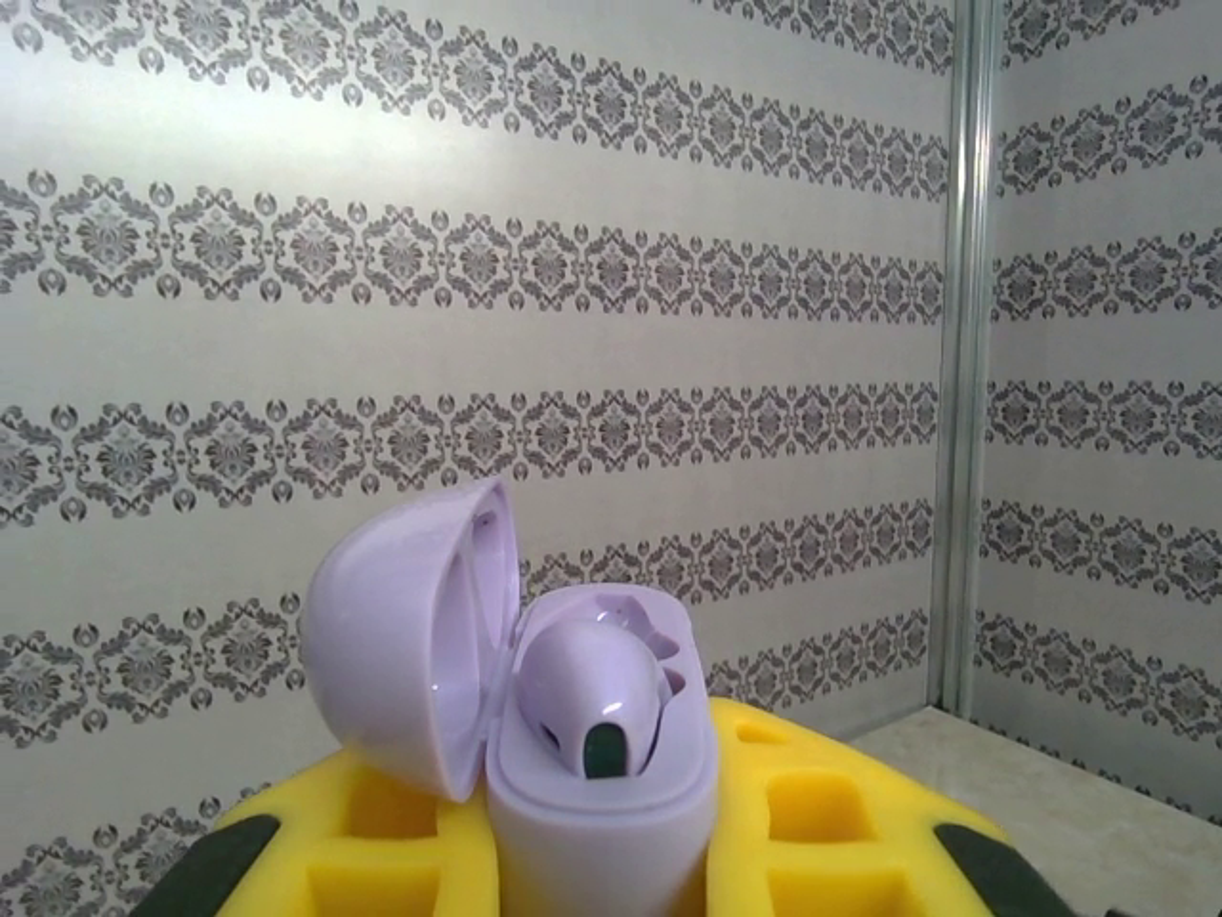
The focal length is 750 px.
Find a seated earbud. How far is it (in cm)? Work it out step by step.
Position in the image: (592, 692)
Edge pixels: (517, 673), (659, 720)
Size in pixels = √((659 − 517)² + (720 − 673)²) = 150 px
Physical size ≈ 1.4 cm
Distance from the camera = focal length × physical size / size in pixels = 750 × 1.4 / 150 = 7.0 cm
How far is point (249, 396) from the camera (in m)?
0.497
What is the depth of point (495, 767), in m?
0.065
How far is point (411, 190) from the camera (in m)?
0.539
